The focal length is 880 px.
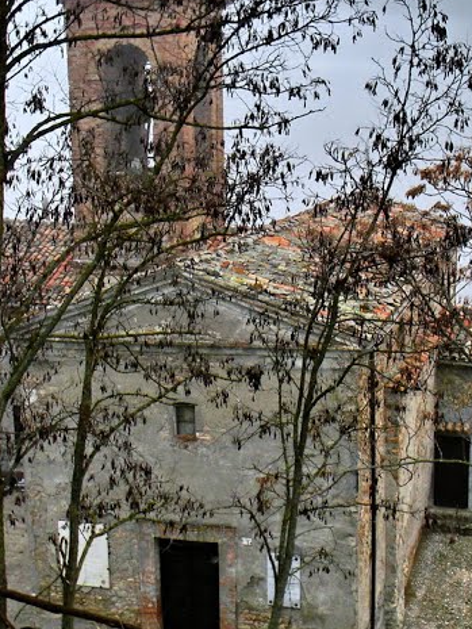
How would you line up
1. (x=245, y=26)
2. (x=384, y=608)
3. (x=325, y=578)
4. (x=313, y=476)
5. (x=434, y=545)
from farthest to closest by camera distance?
(x=434, y=545), (x=384, y=608), (x=325, y=578), (x=313, y=476), (x=245, y=26)

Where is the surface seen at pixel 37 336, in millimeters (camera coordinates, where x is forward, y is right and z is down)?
(9079, -2023, 217)

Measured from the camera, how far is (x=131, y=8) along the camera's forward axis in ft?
25.9

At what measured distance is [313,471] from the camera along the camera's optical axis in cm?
1228

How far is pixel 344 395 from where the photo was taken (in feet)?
39.7

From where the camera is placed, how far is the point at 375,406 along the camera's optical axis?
37.8 ft

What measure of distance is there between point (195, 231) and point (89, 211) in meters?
1.25

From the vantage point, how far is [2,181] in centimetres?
840

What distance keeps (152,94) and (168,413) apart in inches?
228

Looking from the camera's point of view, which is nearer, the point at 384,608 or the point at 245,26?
the point at 245,26

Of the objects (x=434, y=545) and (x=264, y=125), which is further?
(x=434, y=545)

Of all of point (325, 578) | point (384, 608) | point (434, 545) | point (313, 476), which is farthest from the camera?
point (434, 545)

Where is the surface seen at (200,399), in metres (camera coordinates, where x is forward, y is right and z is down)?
(12.81, -0.50, 1.23)

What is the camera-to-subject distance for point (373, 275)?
10463 millimetres

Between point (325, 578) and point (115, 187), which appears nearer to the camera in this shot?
point (115, 187)

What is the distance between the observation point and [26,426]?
35.6 feet

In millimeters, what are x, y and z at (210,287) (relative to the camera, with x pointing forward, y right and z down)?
(12190, -349, -378)

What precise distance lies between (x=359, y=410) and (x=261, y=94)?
14.9ft

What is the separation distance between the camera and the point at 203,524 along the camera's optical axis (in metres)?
12.9

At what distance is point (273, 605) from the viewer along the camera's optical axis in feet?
34.1

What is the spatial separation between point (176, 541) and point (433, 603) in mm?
6005

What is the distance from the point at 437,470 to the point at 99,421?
11.2 metres

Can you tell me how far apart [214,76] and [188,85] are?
30cm
